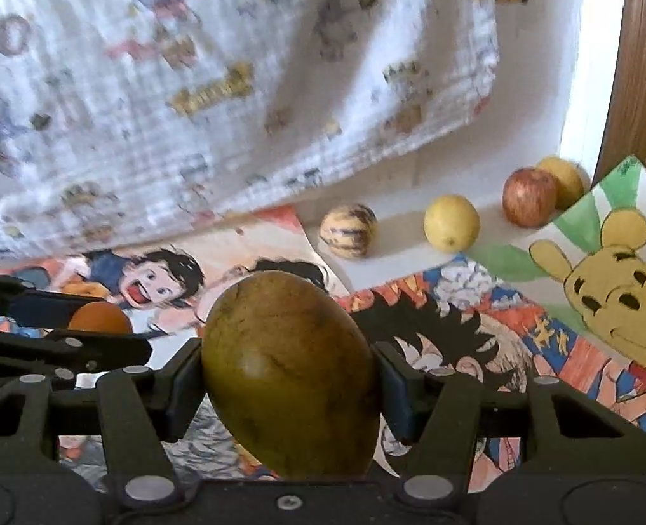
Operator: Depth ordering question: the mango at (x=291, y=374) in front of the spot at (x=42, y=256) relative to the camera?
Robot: yes
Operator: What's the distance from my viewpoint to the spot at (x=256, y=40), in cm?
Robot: 34.6 centimeters
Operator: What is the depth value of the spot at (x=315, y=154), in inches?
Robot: 17.3 inches
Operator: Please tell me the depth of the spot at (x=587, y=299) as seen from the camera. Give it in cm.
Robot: 40.3 centimeters
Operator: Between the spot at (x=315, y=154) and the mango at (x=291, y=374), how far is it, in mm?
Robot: 351 millimeters
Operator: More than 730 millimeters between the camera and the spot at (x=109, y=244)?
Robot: no
